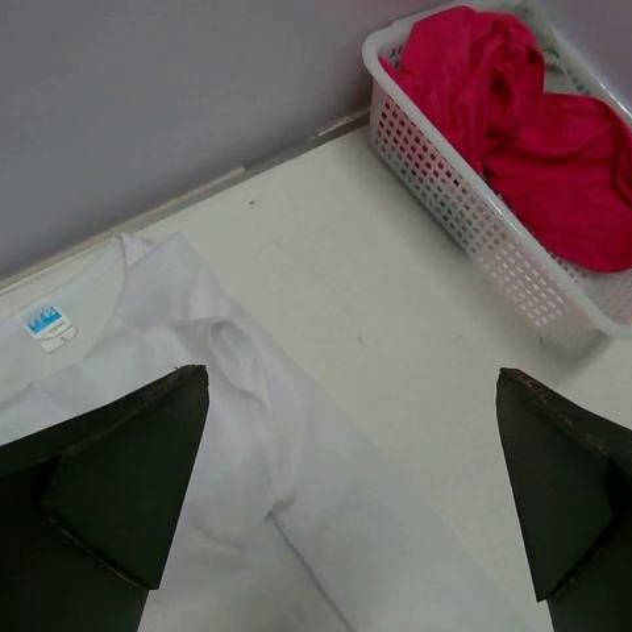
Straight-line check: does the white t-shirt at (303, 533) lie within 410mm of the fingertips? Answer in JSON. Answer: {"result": true}
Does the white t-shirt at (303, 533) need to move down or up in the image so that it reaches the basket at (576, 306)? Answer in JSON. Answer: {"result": "up"}
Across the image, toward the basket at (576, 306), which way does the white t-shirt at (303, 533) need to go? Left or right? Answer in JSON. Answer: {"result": "right"}
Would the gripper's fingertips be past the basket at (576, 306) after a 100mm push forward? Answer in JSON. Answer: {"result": false}
